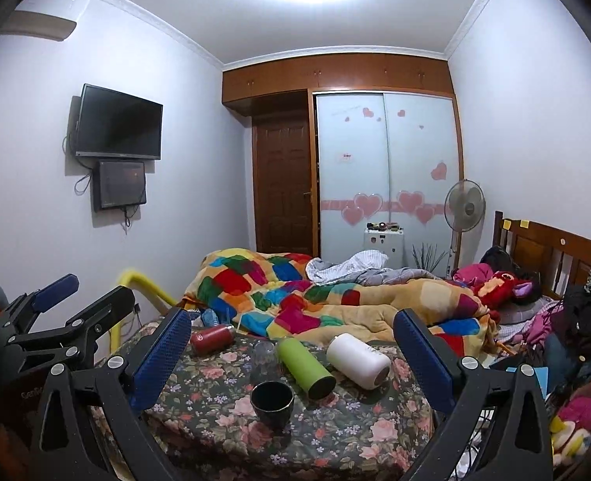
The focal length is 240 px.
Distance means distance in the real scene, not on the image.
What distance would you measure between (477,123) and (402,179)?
0.97 metres

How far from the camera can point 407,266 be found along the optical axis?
2.25 metres

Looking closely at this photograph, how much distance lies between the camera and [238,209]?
2.99 meters

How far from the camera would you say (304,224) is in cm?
309.3

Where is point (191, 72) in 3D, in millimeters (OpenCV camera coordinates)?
(-987, -1613, 1747)

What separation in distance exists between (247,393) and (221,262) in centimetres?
82.1

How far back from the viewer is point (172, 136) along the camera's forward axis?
1.70 metres

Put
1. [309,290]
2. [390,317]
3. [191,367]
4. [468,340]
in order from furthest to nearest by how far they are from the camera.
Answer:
1. [309,290]
2. [390,317]
3. [468,340]
4. [191,367]

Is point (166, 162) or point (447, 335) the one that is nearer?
point (447, 335)

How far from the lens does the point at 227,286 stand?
1.03 meters

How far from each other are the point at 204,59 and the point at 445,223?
302.6 cm

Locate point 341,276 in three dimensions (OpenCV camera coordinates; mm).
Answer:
(226, 175, 1154)

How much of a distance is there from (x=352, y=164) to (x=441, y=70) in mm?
1551

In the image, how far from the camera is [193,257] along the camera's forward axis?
81.71 inches

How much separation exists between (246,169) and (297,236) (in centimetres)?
113.8

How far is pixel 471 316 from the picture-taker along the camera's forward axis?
71.1 centimetres

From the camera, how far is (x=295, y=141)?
2912 mm

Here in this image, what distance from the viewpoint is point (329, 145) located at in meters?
2.27

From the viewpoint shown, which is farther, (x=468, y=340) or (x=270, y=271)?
(x=270, y=271)

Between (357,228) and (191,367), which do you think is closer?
(191,367)

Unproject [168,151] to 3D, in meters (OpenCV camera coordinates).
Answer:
(-1.024, -0.725, 1.671)

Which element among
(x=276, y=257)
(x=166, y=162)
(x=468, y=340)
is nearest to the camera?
(x=468, y=340)

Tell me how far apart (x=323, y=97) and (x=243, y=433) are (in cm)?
262.4
